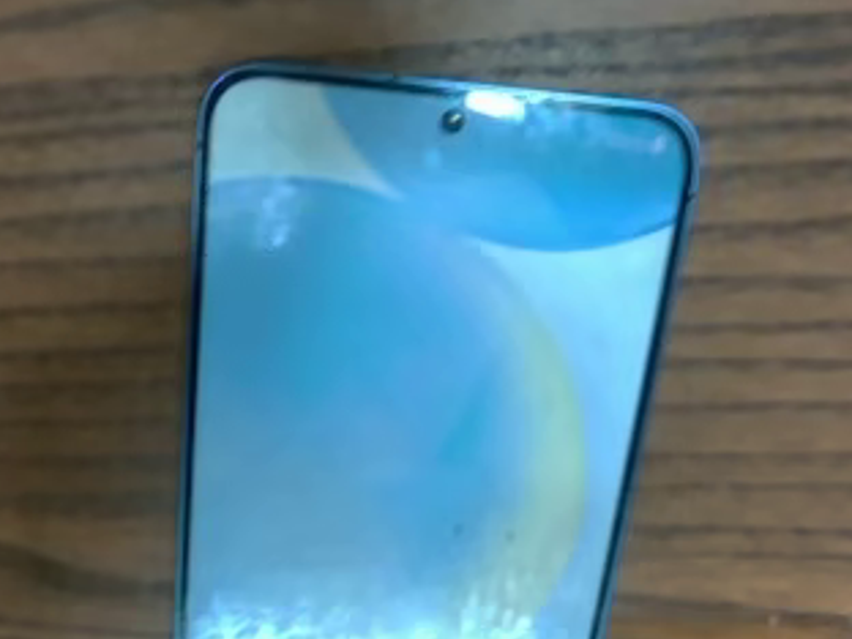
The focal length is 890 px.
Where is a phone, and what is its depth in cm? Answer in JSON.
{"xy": [443, 219], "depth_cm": 13.3}
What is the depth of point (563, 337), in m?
0.139
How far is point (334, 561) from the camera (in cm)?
15.0
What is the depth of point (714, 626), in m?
0.165
